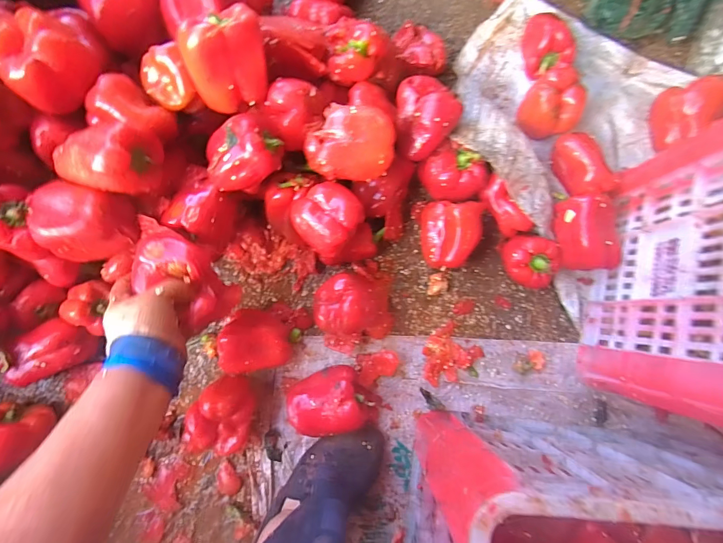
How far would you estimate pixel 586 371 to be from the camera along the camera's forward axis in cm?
57.4

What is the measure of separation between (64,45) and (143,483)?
560 mm

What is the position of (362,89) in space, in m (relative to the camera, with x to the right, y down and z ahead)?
(0.001, -0.245, 0.523)

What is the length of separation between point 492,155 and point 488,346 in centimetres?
28.2

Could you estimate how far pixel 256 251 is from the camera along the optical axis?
593 mm

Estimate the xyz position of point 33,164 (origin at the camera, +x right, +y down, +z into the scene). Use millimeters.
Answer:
(-409, -133, 483)

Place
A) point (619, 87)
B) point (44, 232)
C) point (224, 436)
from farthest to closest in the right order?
point (619, 87) → point (224, 436) → point (44, 232)

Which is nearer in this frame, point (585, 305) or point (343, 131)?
point (343, 131)

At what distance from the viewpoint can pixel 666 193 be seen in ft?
1.614

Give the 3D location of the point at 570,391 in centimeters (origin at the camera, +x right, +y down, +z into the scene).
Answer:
(31.4, 18.1, 58.5)

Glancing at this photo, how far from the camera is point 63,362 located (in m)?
0.520

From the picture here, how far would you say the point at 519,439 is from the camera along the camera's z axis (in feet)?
1.592

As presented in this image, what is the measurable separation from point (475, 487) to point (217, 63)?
0.505 meters

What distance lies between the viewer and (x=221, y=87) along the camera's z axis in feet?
1.475

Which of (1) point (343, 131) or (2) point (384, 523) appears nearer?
(1) point (343, 131)

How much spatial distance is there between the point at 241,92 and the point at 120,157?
15.5 centimetres

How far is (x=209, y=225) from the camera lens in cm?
47.9

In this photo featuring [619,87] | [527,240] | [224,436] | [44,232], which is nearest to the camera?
[44,232]

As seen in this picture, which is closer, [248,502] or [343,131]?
[343,131]

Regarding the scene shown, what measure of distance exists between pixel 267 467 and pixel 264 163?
0.424m

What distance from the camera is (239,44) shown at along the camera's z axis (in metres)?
0.428

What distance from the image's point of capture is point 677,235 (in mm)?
467

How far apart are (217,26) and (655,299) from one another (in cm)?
59.0
